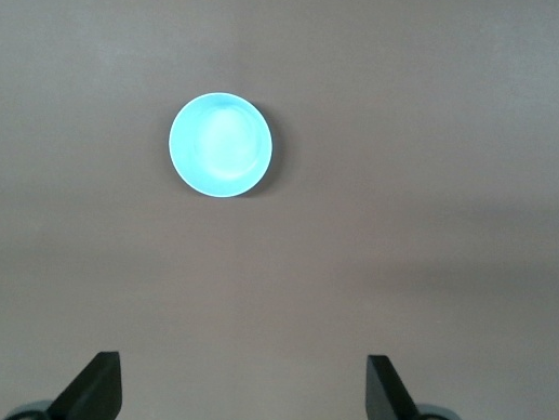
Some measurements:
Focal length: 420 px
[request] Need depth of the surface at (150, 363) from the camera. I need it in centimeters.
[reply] About 60.4 centimeters.
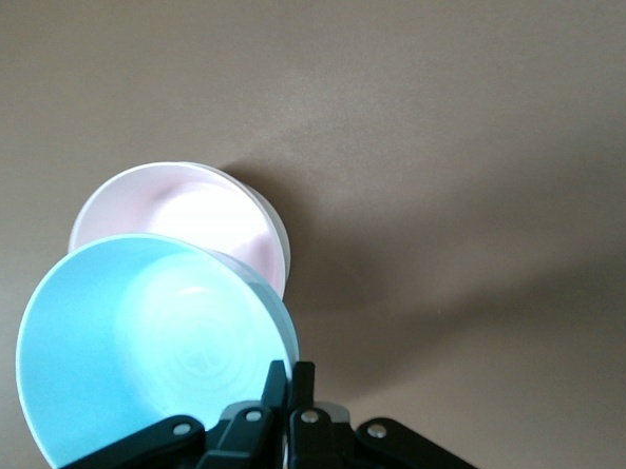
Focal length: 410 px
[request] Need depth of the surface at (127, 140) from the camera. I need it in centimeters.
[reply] About 28.9 centimeters.
